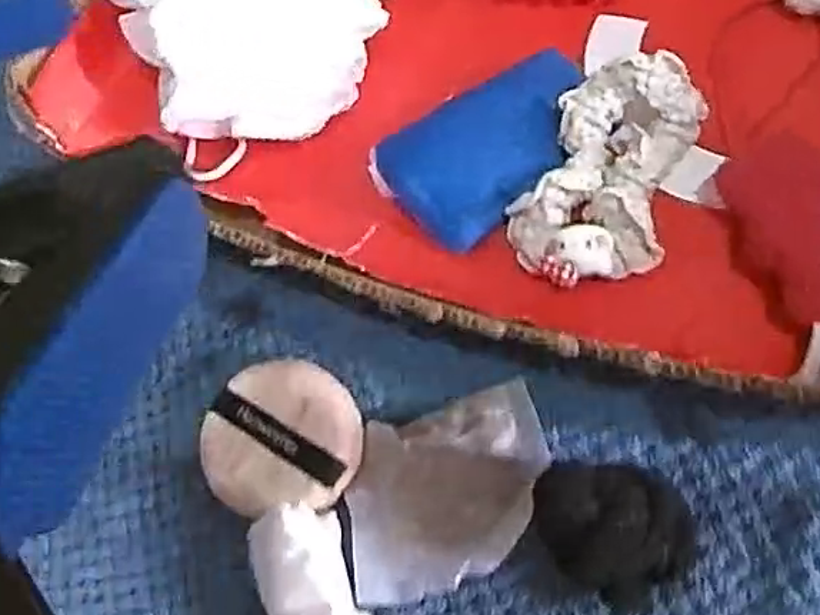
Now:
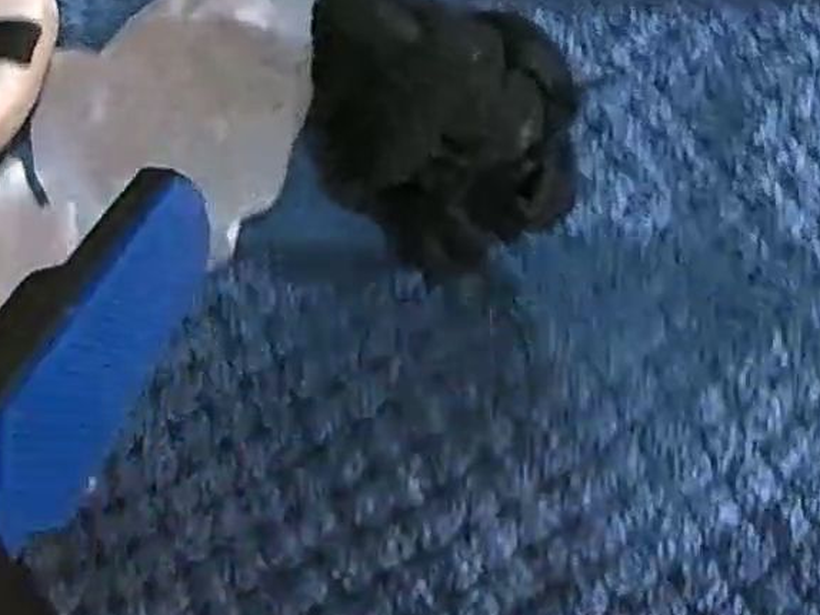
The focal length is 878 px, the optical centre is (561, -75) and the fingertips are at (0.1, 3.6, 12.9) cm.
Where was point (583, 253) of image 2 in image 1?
[694, 592]
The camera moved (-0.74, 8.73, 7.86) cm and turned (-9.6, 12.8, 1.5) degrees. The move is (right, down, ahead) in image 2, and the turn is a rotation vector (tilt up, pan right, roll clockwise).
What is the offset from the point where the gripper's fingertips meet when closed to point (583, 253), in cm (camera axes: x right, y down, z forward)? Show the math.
Same point in image 1: (694, 592)
Lens distortion: too large to triangulate
Depth by eye ≈ 12.0 cm
Right of the camera ≈ 0.3 cm
Down from the camera ≈ 4.7 cm
Offset = (right, down, depth) - fingertips = (0.3, 4.7, 12.0) - (0.1, 3.6, 12.9) = (0.2, 1.1, -0.9) cm
Is that point where the fingertips would close? yes
